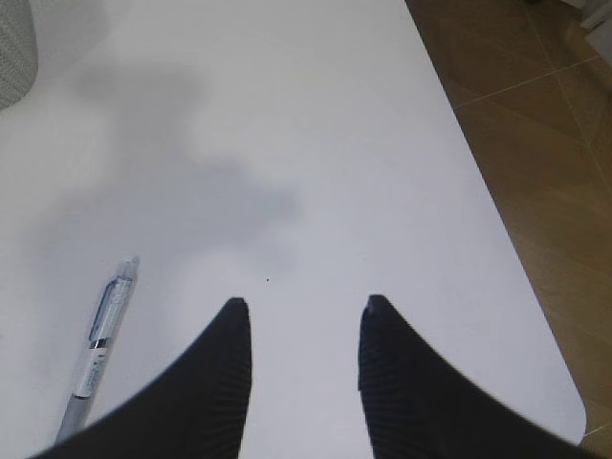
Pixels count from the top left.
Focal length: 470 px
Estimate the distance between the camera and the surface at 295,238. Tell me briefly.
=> 35.9 centimetres, roughly.
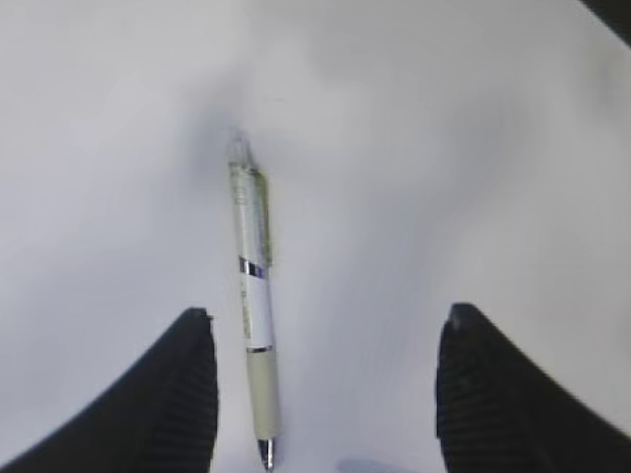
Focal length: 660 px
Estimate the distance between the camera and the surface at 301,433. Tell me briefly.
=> 31.0 centimetres, roughly.
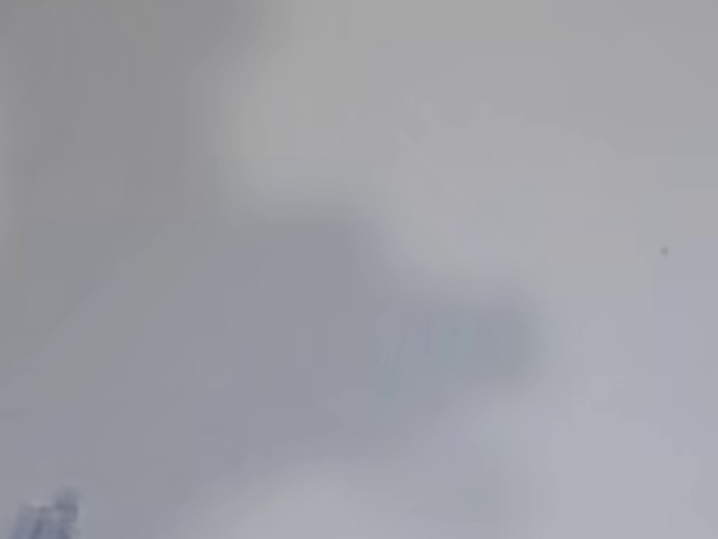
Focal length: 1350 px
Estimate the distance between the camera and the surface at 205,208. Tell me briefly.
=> 37.4 centimetres, roughly.
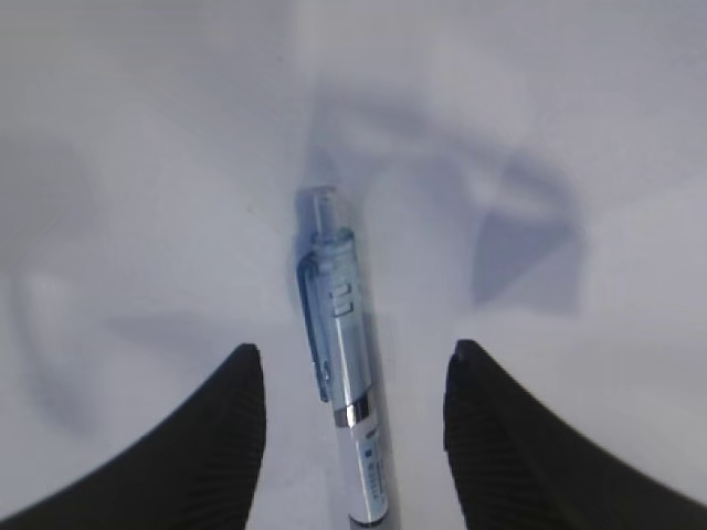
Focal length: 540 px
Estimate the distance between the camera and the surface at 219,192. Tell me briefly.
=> 13.4 centimetres, roughly.
